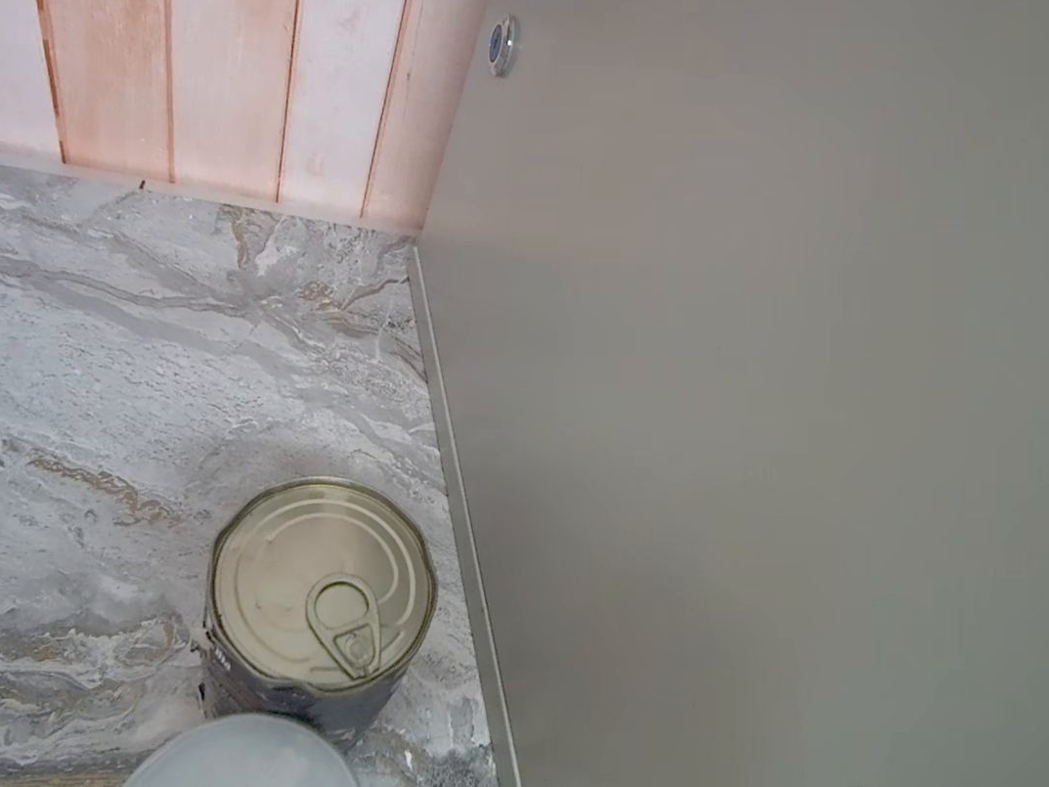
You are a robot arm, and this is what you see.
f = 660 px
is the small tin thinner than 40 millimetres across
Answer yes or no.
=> No.
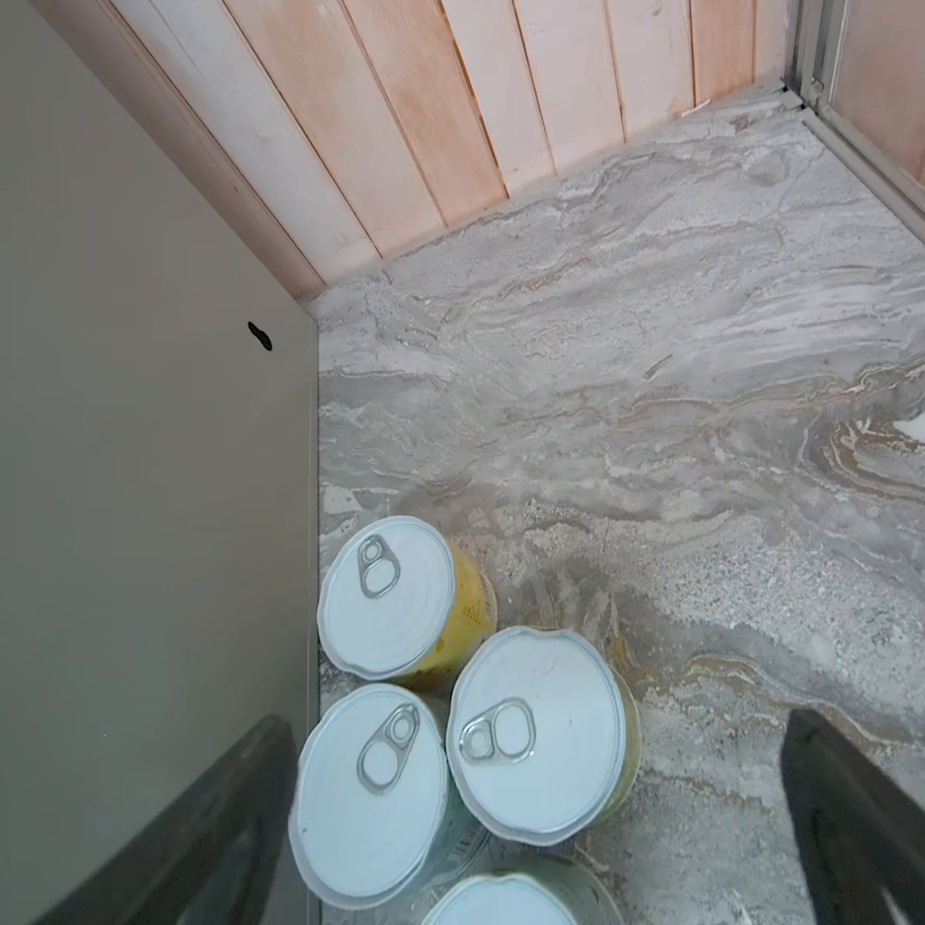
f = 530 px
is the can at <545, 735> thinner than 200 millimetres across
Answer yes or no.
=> Yes.
